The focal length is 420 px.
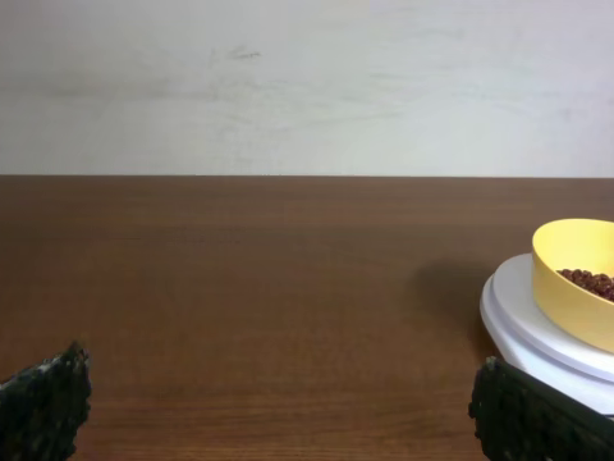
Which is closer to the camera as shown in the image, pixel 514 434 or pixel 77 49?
pixel 514 434

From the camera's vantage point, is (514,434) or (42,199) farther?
(42,199)

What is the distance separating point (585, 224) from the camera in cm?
34.4

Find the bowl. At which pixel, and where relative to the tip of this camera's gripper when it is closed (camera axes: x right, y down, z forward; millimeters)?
[613, 319], offset (193, 21, 166)

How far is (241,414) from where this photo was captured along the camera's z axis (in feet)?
0.903

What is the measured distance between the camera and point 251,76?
0.551m

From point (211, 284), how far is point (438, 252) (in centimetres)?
24.2

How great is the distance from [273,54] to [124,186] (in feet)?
0.900

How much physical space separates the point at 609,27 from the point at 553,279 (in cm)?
44.9

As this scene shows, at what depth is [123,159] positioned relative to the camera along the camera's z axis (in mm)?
597

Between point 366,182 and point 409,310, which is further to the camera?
point 366,182

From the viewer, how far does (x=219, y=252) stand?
44.1cm

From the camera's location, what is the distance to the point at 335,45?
0.539m

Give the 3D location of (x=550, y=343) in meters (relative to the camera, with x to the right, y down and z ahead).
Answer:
(0.168, 0.078, 0.292)

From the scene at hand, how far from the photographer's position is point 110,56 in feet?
1.734

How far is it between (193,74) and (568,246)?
47.1 cm

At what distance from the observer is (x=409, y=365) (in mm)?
318

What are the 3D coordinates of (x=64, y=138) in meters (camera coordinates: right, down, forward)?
(-0.348, -0.131, 0.578)
